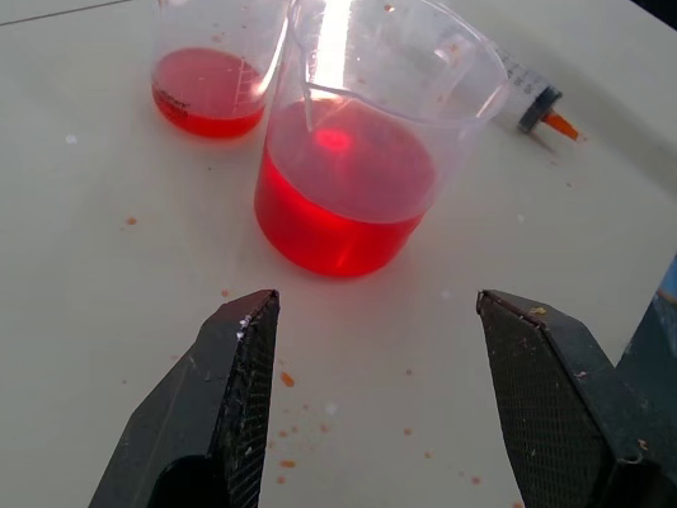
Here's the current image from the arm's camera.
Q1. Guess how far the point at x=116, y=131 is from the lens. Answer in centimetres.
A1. Depth: 26.9 centimetres.

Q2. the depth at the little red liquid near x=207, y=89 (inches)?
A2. About 10.3 inches.

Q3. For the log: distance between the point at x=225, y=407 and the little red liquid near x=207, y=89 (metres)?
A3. Around 0.231 metres, point to point.

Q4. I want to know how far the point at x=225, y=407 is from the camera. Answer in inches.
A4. Around 2.5 inches.

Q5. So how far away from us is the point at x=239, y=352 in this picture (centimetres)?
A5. 7.3 centimetres, roughly.

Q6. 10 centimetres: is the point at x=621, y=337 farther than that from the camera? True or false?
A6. True

